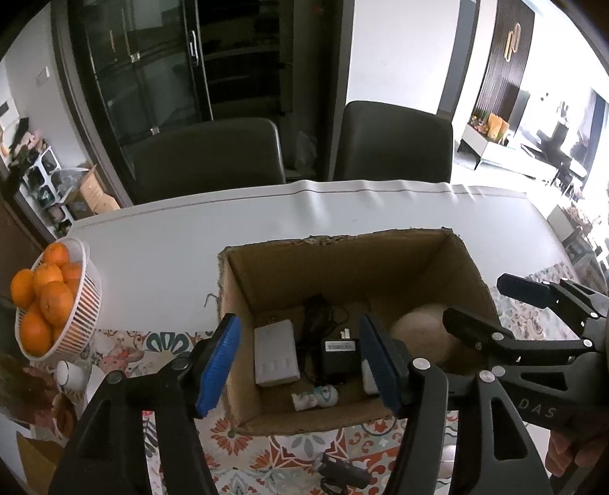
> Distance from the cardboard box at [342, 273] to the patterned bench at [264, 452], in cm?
Approximately 23.6 cm.
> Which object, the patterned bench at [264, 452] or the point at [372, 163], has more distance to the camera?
the point at [372, 163]
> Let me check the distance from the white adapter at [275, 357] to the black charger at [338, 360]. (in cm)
approx 7.1 cm
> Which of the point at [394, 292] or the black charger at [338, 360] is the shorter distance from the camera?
That would be the black charger at [338, 360].
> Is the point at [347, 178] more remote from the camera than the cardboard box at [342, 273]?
yep
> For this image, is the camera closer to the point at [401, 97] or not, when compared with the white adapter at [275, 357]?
nope
